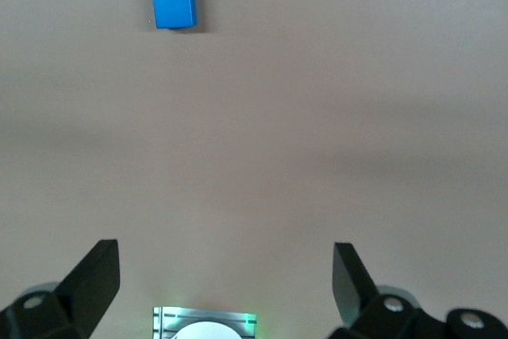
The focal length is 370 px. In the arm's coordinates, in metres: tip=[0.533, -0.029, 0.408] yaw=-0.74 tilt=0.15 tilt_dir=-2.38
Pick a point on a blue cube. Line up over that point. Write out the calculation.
Blue cube: at (173, 3)
Spot straight below the gripper: (247, 85)
Error right in the image ≈ -0.094 m
Error up in the image ≈ 0.120 m
Image right, in the arm's axes = (cos(yaw), sin(yaw)) = (cos(-0.74), sin(-0.74)) = (0.738, -0.674)
Image up, in the arm's axes = (-sin(yaw), cos(yaw)) = (0.674, 0.738)
Move = error right * image right + error up * image up = -0.094 * (0.738, -0.674) + 0.120 * (0.674, 0.738) = (0.012, 0.152) m
Goal = tip + move = (0.533, -0.029) + (0.012, 0.152) = (0.545, 0.123) m
Distance to move = sqrt(0.012^2 + 0.152^2) = 0.152 m
Lined up to begin with (within 0.02 m)? 0.152 >= 0.02, so no
